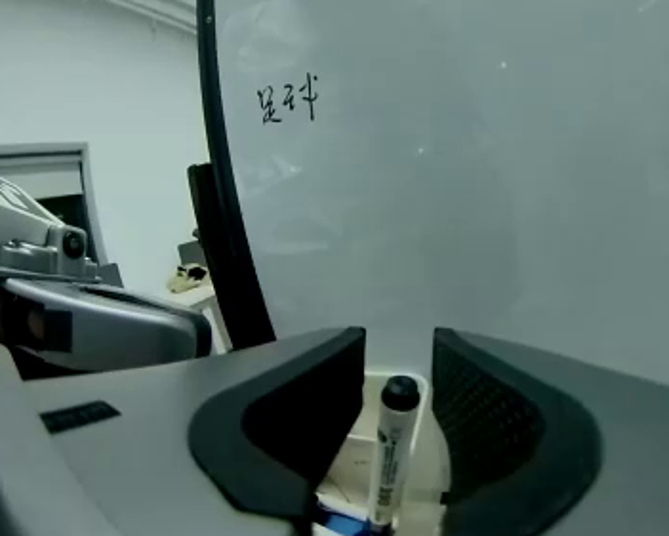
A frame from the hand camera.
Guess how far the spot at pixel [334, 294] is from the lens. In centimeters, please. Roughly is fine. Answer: 20 cm
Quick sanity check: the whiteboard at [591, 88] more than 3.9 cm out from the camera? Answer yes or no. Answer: yes
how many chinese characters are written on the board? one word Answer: two
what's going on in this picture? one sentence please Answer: a robot gripper with dark fingertips is open around a marker standing in a pale container, with a whiteboard that has some handwriting on it behind.
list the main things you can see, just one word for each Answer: gripper, marker, whiteboard, container, writing, wall
